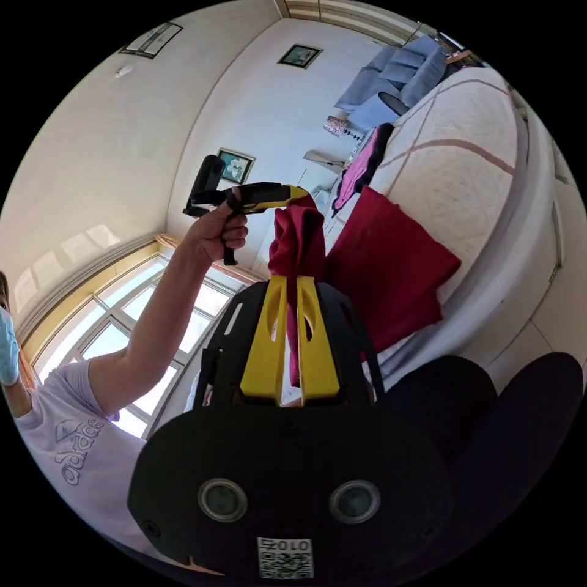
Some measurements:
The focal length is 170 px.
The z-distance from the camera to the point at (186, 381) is 1.31 metres.
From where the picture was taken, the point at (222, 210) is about 0.21 metres away.
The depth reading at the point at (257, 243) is 2.51 metres.
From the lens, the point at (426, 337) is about 0.17 metres away.
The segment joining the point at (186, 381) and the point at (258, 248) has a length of 2.05 metres.
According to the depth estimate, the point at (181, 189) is 2.11 metres from the camera.
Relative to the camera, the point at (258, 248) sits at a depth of 2.56 metres.
